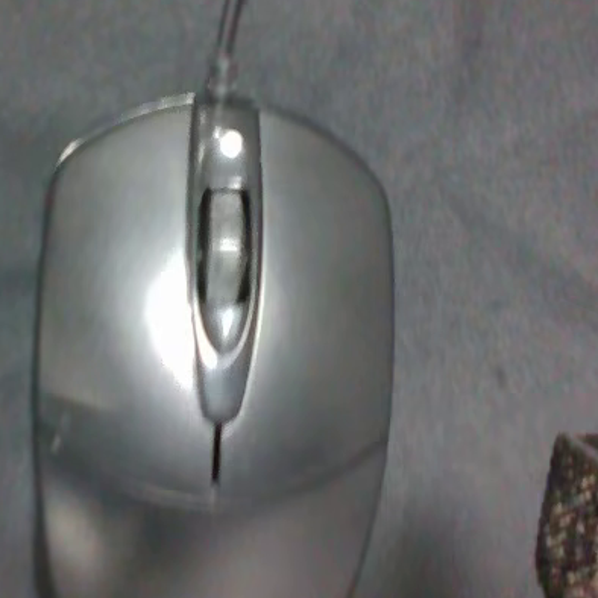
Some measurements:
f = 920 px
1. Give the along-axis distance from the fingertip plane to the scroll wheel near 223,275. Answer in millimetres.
30 mm
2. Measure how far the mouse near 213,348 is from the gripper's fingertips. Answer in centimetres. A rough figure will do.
3 cm
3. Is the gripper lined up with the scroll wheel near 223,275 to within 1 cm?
nope
